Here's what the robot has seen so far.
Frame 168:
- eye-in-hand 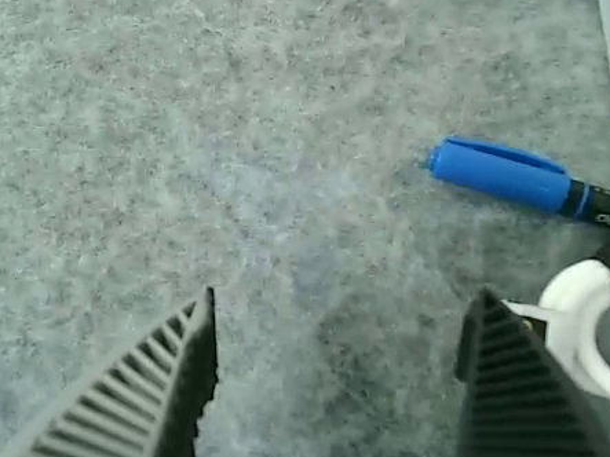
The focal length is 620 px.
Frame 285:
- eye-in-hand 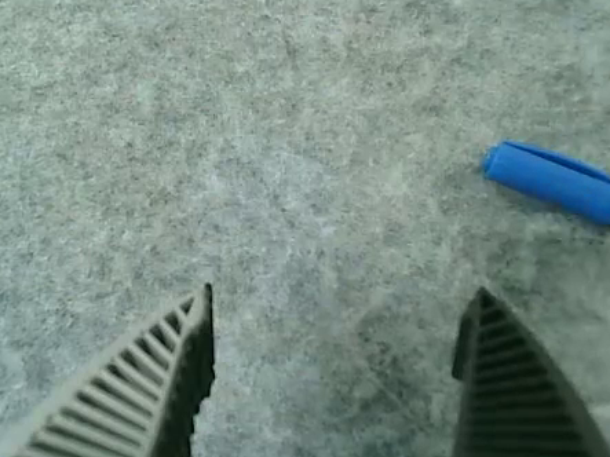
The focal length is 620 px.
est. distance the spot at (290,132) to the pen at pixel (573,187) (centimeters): 8.4
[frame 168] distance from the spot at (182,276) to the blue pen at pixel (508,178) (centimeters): 9.8
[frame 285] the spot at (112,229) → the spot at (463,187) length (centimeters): 10.6
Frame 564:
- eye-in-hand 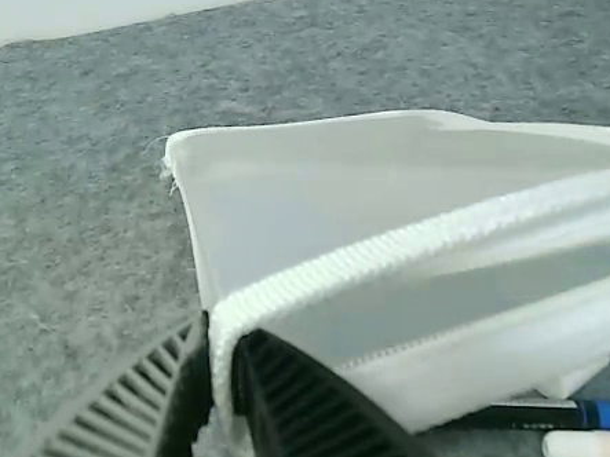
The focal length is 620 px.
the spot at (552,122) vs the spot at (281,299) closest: spot at (281,299)
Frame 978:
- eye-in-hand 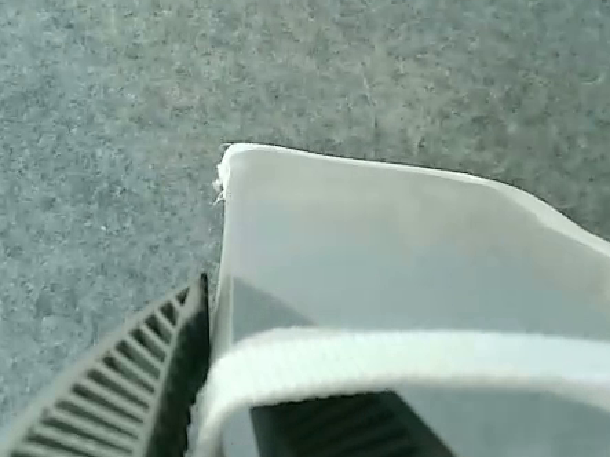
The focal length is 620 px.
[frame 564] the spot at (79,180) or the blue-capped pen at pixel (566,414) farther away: spot at (79,180)
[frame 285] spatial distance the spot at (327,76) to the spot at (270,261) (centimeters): 6.5
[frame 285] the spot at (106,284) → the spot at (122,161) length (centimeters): 4.0
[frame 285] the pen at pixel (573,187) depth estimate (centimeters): 18.0
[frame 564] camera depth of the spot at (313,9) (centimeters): 33.7
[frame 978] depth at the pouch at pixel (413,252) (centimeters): 25.8
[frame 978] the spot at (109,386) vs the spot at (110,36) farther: spot at (110,36)
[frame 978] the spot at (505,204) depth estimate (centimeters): 26.8
